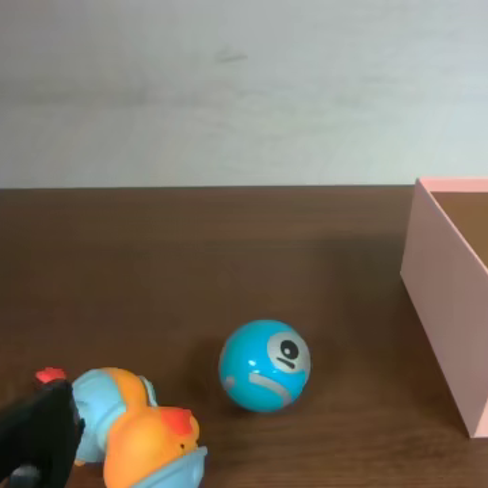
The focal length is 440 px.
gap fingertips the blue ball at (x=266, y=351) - 17 centimeters
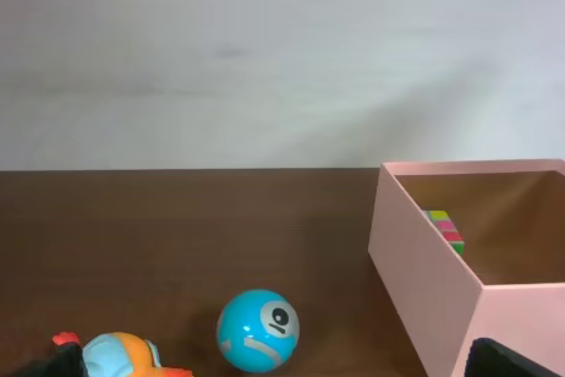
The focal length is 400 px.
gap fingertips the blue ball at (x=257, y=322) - 17 centimeters
